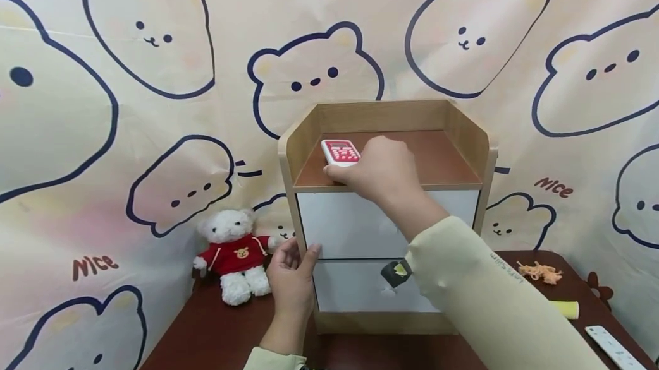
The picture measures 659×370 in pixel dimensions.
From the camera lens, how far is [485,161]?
40.6 cm

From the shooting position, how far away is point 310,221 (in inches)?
19.14

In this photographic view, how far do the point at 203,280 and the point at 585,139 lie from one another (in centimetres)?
100.1

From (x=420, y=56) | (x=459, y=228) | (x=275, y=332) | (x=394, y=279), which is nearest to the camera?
(x=459, y=228)

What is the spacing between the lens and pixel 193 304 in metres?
0.740

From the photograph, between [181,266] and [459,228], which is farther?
[181,266]

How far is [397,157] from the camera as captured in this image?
366 mm

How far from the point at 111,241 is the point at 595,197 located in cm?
102.9

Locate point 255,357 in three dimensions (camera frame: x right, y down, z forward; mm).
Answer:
(-101, 264, 416)

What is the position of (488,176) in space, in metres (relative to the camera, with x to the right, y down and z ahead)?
(0.225, -0.014, 0.407)

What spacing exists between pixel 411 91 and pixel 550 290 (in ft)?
2.054

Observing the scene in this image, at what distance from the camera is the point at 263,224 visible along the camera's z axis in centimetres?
85.8

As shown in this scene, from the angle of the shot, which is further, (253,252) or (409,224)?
(253,252)

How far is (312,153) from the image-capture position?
580 millimetres

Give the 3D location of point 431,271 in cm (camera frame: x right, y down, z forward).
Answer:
(10.3, 9.8, 29.2)

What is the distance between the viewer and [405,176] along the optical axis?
352mm

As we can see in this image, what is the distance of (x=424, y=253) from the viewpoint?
0.971ft

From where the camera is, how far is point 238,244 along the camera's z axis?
0.804 metres

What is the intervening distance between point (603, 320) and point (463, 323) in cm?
56.3

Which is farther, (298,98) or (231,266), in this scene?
(231,266)

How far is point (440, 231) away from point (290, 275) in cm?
26.5

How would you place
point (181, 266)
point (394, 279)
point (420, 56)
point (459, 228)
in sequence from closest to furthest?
point (459, 228)
point (394, 279)
point (420, 56)
point (181, 266)

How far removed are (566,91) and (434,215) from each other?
1.673ft
